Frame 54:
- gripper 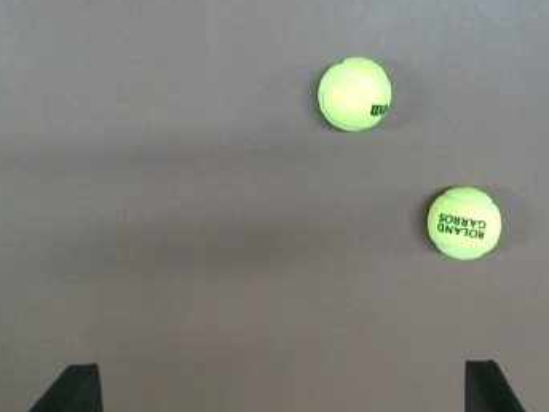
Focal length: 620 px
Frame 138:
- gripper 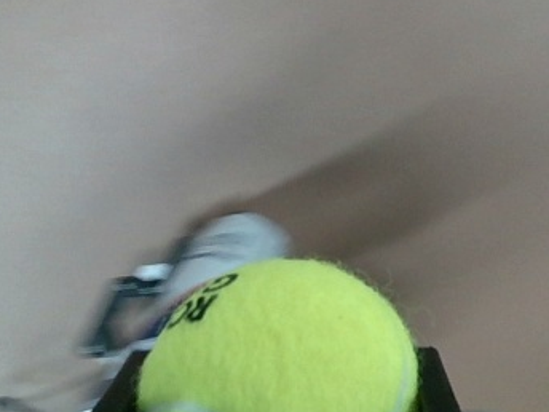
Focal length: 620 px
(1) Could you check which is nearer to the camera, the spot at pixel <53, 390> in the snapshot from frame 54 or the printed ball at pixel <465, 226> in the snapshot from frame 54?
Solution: the spot at pixel <53, 390> in the snapshot from frame 54
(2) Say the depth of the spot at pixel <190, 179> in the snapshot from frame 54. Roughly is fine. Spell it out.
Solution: six hundred forty millimetres
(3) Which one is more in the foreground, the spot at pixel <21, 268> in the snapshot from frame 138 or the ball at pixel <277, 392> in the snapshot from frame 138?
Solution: the ball at pixel <277, 392> in the snapshot from frame 138
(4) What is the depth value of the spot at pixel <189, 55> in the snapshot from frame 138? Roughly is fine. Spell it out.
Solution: four hundred forty-three millimetres
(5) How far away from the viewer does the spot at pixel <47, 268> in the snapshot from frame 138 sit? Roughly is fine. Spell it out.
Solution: five hundred fifty-one millimetres
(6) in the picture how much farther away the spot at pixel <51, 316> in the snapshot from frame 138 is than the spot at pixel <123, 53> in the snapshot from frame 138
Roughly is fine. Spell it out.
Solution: one hundred twenty-four millimetres
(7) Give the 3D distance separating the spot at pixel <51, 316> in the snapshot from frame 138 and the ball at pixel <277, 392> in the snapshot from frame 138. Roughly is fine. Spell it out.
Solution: four hundred eighty-nine millimetres
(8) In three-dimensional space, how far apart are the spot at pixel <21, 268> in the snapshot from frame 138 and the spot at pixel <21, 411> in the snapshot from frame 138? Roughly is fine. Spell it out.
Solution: one hundred seventy-six millimetres
